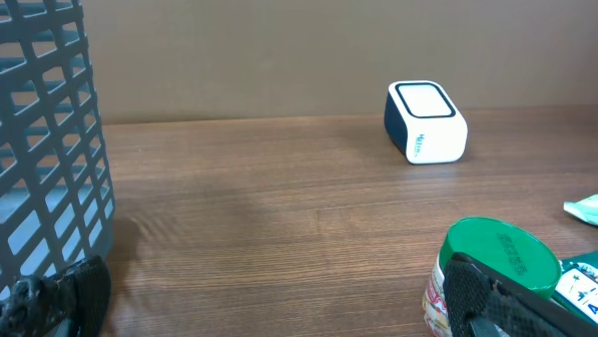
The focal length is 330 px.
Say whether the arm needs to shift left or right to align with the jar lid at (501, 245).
Right
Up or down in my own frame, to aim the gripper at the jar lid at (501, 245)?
Down
